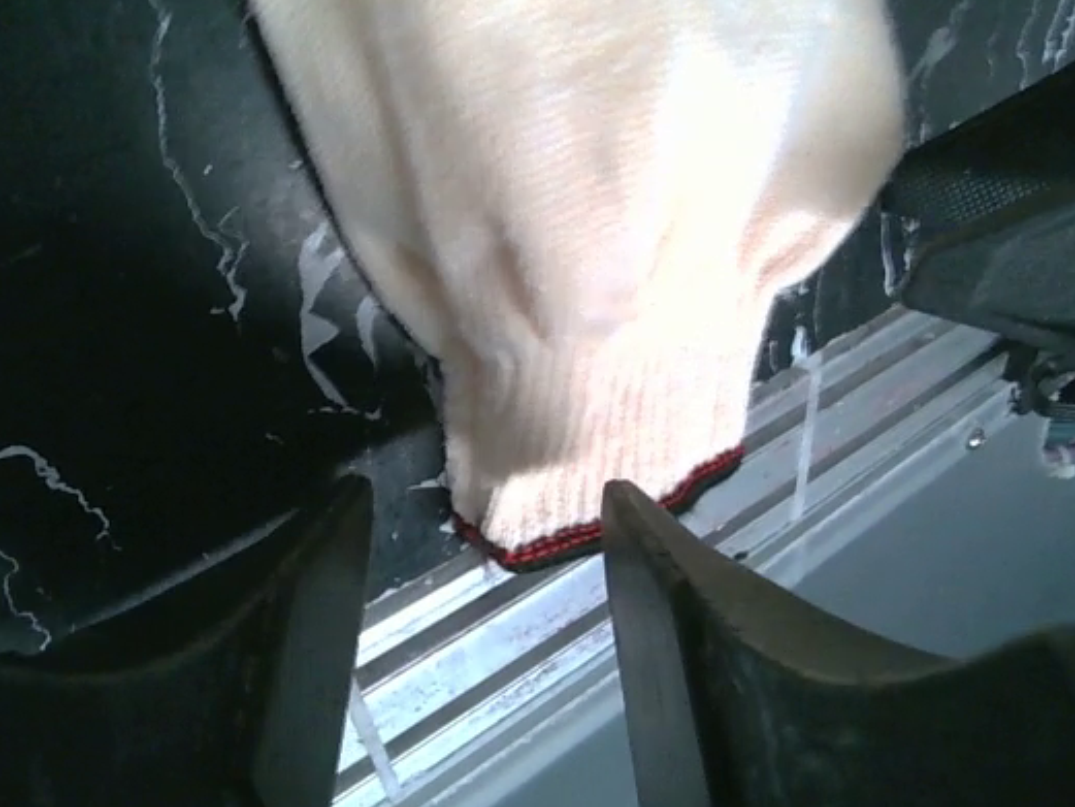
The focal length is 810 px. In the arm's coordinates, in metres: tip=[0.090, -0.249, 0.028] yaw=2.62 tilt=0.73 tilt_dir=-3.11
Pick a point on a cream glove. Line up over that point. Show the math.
Cream glove: at (599, 118)
Spot straight below the gripper: (422, 445)
Error right in the image ≈ 0.014 m
Error up in the image ≈ 0.067 m
Image right, in the arm's axes = (cos(yaw), sin(yaw)) = (cos(2.62), sin(2.62)) = (-0.867, 0.498)
Image up, in the arm's axes = (-sin(yaw), cos(yaw)) = (-0.498, -0.867)
Move = error right × image right + error up × image up = 0.014 × (-0.867, 0.498) + 0.067 × (-0.498, -0.867) = (-0.046, -0.051) m
Goal = tip + move = (0.090, -0.249) + (-0.046, -0.051) = (0.044, -0.300) m
Distance to move = √((-0.046)² + (-0.051)²) = 0.069 m
Already lined up (within 0.02 m)? 0.069 ≥ 0.02, so no
